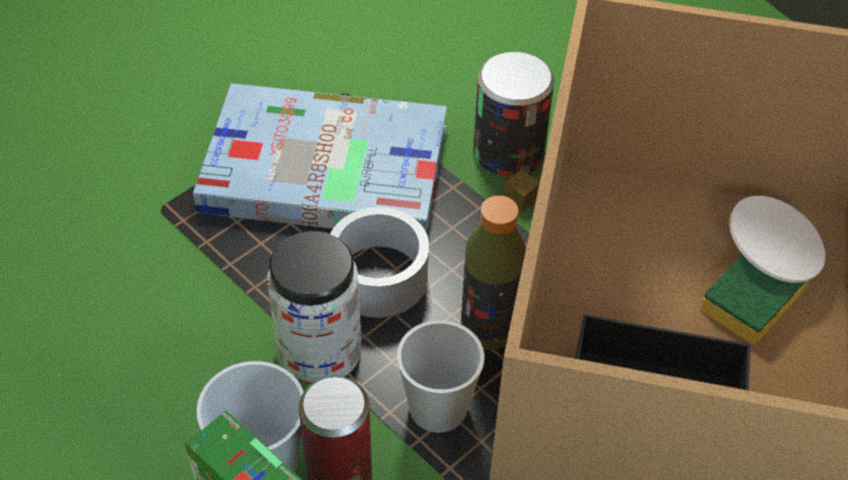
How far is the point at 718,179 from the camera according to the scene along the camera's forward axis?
1.201 m

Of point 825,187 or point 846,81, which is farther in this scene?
point 825,187

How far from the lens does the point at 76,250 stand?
3.800 feet

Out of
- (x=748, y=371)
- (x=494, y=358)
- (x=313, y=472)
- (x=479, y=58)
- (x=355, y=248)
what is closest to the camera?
(x=313, y=472)

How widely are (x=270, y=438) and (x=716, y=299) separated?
16.46 inches

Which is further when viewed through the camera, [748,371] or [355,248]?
[355,248]

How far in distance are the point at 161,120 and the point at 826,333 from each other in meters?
0.699

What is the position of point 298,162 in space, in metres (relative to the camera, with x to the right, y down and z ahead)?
(-0.124, -0.077, 1.195)

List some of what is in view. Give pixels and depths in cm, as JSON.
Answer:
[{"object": "block", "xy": [522, 190], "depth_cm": 118.2}]

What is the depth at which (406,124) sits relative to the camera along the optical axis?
1230 mm

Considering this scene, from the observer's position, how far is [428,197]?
45.98 inches

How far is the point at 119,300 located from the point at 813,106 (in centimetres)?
66.4

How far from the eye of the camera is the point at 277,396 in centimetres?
99.0

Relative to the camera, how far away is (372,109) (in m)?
1.244

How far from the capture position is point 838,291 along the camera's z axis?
1.135 meters

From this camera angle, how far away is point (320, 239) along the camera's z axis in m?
1.000

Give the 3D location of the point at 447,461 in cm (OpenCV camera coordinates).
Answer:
(2.0, 18.7, 101.8)

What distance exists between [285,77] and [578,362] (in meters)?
0.616
